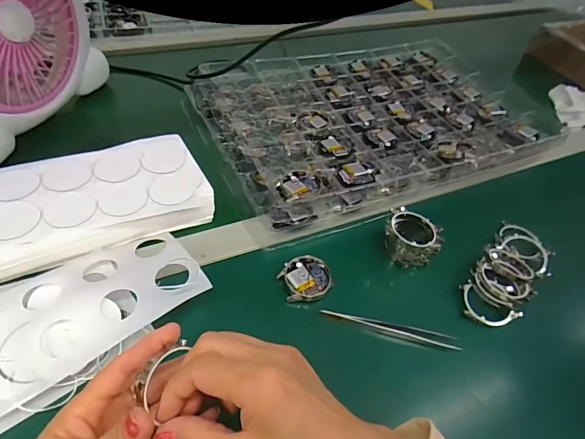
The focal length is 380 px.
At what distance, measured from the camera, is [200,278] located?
331 millimetres

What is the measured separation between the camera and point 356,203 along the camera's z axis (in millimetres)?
438

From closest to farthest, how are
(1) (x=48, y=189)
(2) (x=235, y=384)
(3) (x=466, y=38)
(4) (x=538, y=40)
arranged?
(2) (x=235, y=384), (1) (x=48, y=189), (4) (x=538, y=40), (3) (x=466, y=38)

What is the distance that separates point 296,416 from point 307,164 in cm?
31.4

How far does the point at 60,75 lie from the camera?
0.48m

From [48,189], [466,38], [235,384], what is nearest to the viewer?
[235,384]

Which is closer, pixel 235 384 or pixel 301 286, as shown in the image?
pixel 235 384

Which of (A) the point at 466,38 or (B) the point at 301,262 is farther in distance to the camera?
(A) the point at 466,38

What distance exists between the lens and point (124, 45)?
641 millimetres

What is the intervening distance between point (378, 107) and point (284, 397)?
457mm

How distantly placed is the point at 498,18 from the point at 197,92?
0.93 m

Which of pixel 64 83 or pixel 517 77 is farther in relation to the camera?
pixel 517 77

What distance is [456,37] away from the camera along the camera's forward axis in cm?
116.5

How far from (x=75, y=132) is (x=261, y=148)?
0.29 meters

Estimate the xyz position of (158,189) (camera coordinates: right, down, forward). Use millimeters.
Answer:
(-133, -30, 383)

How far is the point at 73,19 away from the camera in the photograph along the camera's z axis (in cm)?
47.2

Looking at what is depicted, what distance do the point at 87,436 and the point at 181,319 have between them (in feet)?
0.50

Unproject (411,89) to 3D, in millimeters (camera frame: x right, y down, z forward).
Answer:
(183, -200, 589)

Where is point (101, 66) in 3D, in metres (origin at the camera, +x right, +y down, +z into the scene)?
(-0.268, -0.214, 0.539)

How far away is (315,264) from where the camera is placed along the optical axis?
0.38 m

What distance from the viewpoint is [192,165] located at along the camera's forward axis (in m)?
0.41

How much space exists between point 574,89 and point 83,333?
799mm

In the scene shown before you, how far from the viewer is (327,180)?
44.9cm
